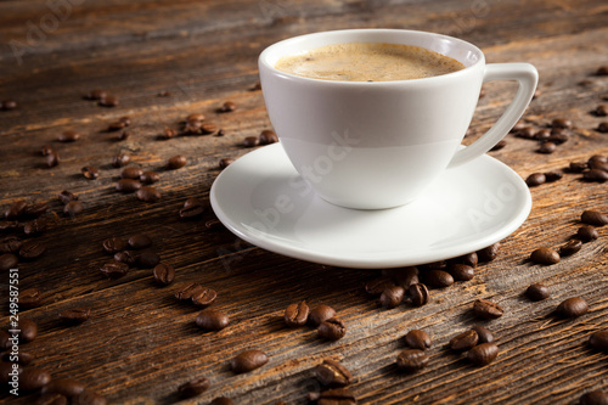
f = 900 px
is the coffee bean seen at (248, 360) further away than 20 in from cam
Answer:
Nope
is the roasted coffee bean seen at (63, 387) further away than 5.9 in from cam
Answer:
Yep
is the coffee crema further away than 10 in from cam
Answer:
Yep
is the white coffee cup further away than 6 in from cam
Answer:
Yep
